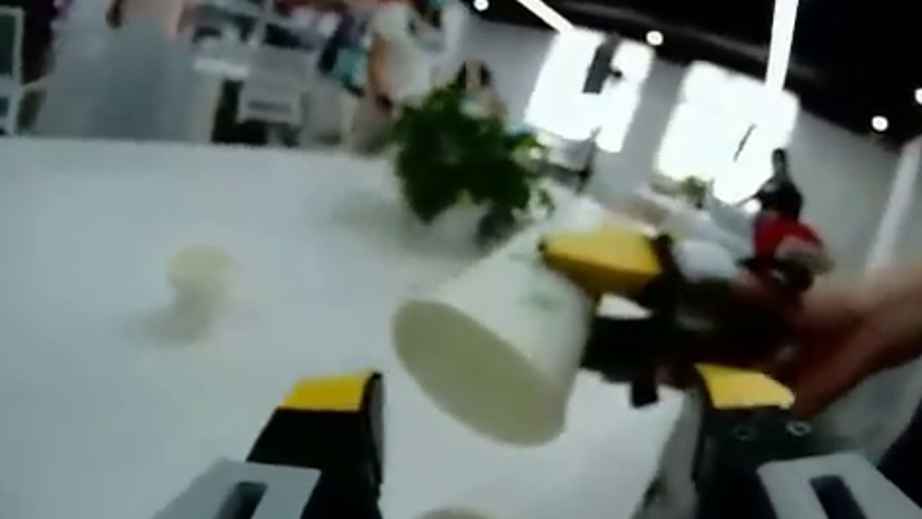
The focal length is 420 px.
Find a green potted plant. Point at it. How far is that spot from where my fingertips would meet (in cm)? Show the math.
Where the fingertips would meet: at (516, 358), depth ≈ 12.4 cm
Green potted plant: at (457, 155), depth ≈ 74.4 cm
Ahead = object depth - fingertip depth = 74.4 - 12.4 = 62.0 cm
Right of the fingertips ≈ -12.0 cm
Down from the fingertips ≈ -12.7 cm
Distance = √(ahead² + right² + down²) = √(62.0² + (-12.0)² + (-12.7)²) = 64.4 cm
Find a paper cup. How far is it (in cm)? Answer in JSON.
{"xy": [492, 341], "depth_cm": 12.5}
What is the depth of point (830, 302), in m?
0.202
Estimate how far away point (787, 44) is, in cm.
329.3
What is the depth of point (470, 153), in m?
0.765
